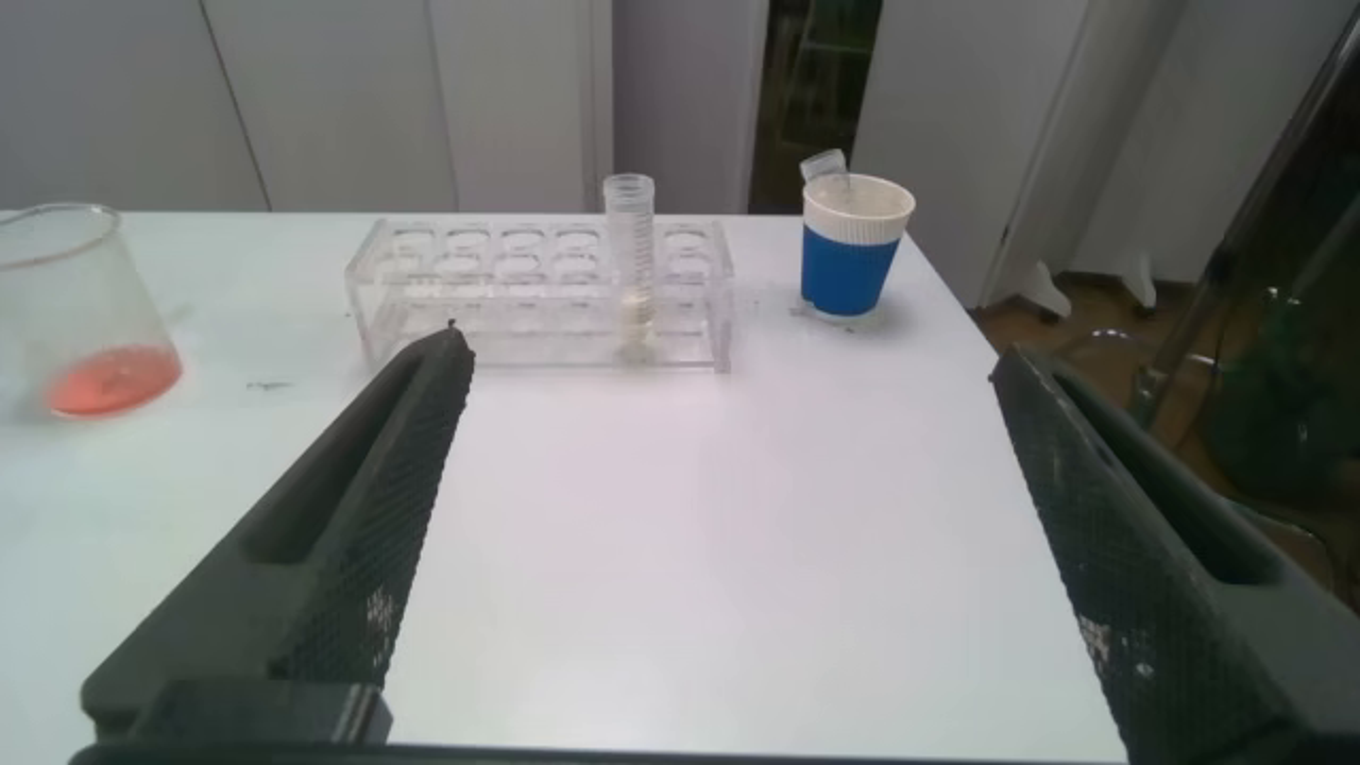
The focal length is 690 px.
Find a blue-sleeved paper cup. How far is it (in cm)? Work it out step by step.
Location: (857, 205)
Endpoints: (856, 316), (860, 176)
Apparent size = sqrt((860 - 856)**2 + (316 - 176)**2) = 140 px
True size ~ 10.3 cm
Depth = focal length * true size / apparent size = 690 * 10.3 / 140 = 50.8 cm
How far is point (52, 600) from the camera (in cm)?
31.7
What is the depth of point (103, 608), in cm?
31.4
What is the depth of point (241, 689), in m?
0.06
